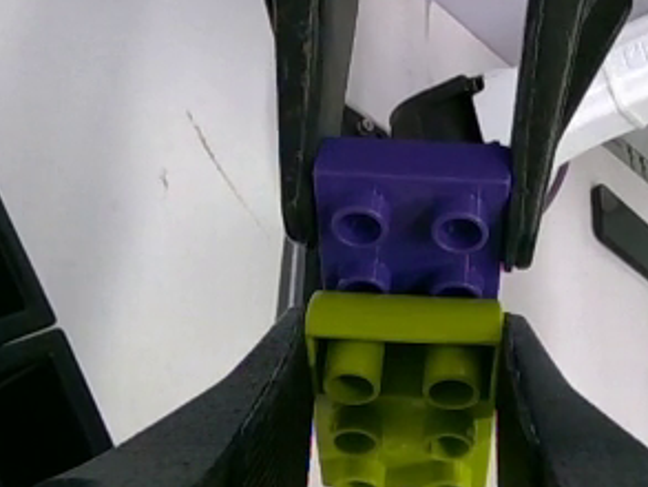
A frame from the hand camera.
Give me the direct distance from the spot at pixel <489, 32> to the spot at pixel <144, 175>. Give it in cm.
approx 44.9 cm
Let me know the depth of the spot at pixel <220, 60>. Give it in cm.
60.4 cm.
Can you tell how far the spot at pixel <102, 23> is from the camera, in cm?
Close to 54.6 cm.
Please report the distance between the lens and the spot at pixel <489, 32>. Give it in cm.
I'd estimate 84.2 cm.
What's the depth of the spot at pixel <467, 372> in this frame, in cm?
Roughly 13.0 cm.
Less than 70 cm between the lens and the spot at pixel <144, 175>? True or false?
True.
